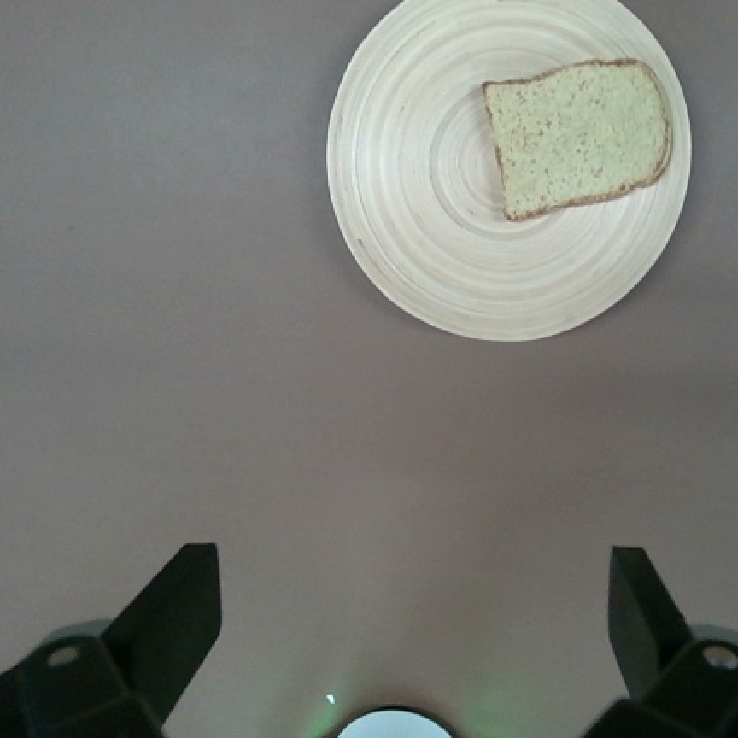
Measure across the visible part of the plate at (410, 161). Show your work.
True size ≈ 29.9 cm
Edge pixels: (329, 139), (688, 167)
Apparent size = √((688 - 329)² + (167 - 139)²) = 360 px
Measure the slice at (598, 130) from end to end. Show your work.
True size ≈ 14.1 cm
Edge pixels: (496, 152), (668, 116)
Apparent size = √((668 - 496)² + (152 - 116)²) = 176 px
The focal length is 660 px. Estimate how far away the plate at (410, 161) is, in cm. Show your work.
Depth = focal length × true size / apparent size = 660 × 29.9 / 360 = 54.8 cm
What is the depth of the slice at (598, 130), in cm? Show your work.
Depth = focal length × true size / apparent size = 660 × 14.1 / 176 = 52.9 cm
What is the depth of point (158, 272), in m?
0.623
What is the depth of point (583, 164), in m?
0.550
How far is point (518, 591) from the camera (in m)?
0.675
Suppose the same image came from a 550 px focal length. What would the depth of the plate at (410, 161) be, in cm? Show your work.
Depth = focal length × true size / apparent size = 550 × 29.9 / 360 = 45.7 cm
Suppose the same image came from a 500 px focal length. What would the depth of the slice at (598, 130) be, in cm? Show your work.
Depth = focal length × true size / apparent size = 500 × 14.1 / 176 = 40.1 cm
